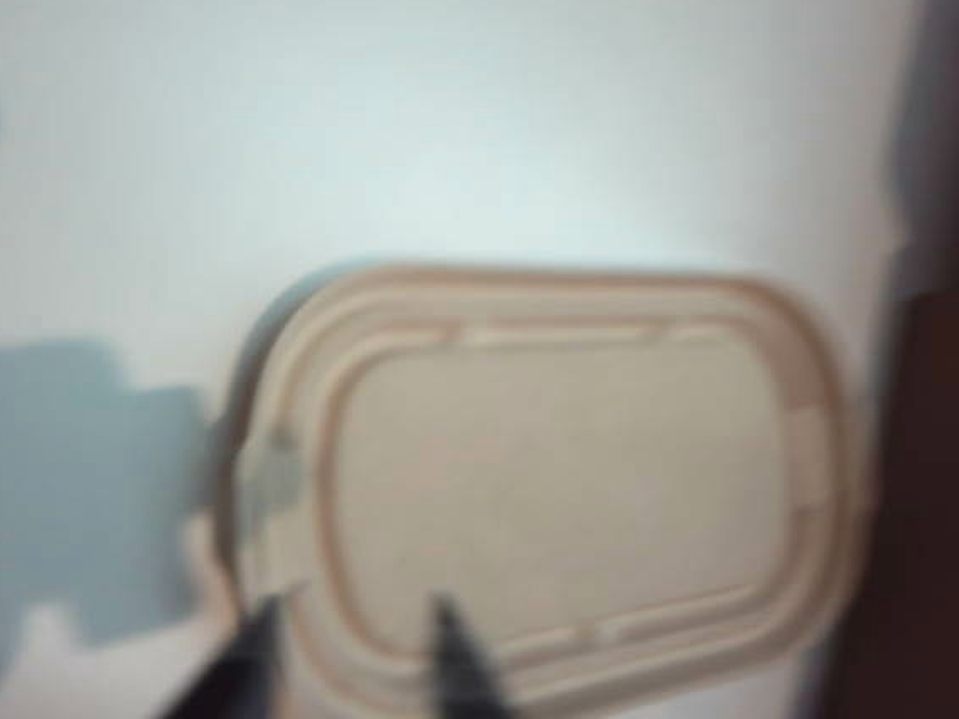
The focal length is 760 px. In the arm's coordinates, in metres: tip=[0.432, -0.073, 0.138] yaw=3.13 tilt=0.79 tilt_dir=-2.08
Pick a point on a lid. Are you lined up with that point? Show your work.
Lid: pixel (605, 458)
Where the gripper would land if it went straight down: (213, 534)
Gap right in the picture ≈ 0.113 m
Gap up in the picture ≈ 0.019 m
Picture right, in the arm's axes = (cos(yaw), sin(yaw)) = (cos(3.13), sin(3.13)) = (-1.000, 0.012)
Picture up, in the arm's axes = (-sin(yaw), cos(yaw)) = (-0.012, -1.000)
Move = gap right · picture right + gap up · picture up = 0.113 · (-1.000, 0.012) + 0.019 · (-0.012, -1.000) = (-0.113, -0.018) m
Target = tip + move = (0.432, -0.073) + (-0.113, -0.018) = (0.319, -0.091) m
Length of the move = √((-0.113)² + (-0.018)²) = 0.114 m
Lined up (within 0.02 m)? 0.114 ≥ 0.02, so no
